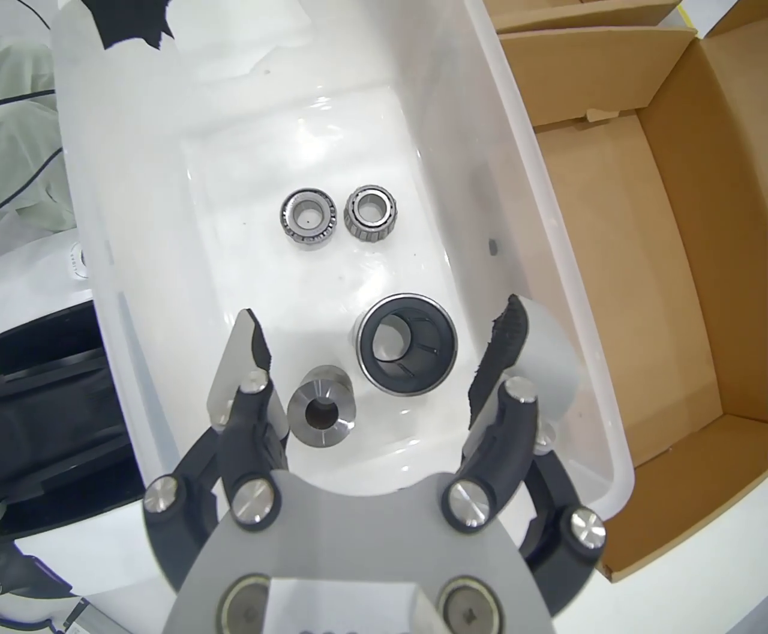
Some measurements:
The spot occupied by the steel bushing at (372, 210) is where the box at (651, 124) needs to end up; what move in the camera's left/right, up/down and forward/back directions gets it there? Answer in meters. Use signs: + is right and down and forward. Answer in JSON. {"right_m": -0.24, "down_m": 0.09, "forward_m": -0.02}
Would a finger opening of 0.06 m be wide enough for the steel bushing? Answer in JSON. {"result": true}
